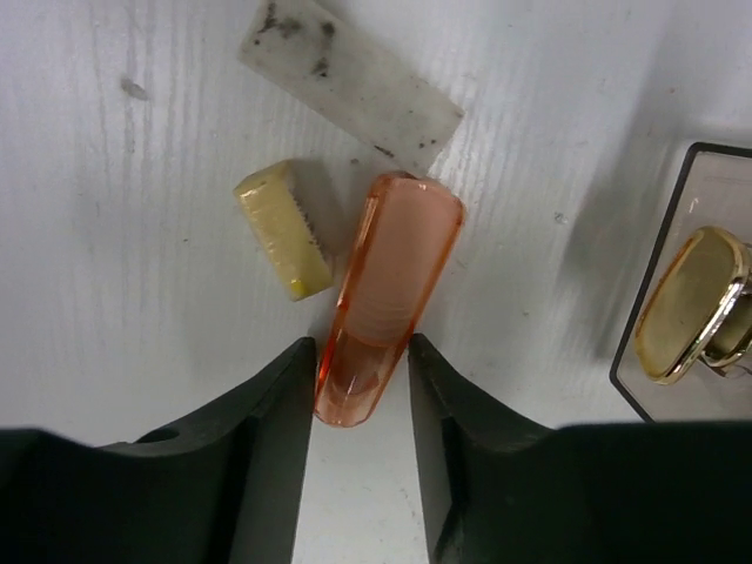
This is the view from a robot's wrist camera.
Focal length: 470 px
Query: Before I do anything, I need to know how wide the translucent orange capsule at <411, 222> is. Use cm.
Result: 2.5 cm
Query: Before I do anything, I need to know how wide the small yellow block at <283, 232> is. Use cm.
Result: 1.3 cm
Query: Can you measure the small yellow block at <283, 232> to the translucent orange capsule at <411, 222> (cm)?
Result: 3.4 cm
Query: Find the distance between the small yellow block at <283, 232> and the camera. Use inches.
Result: 4.5 in
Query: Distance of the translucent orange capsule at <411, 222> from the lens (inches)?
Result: 4.9 in
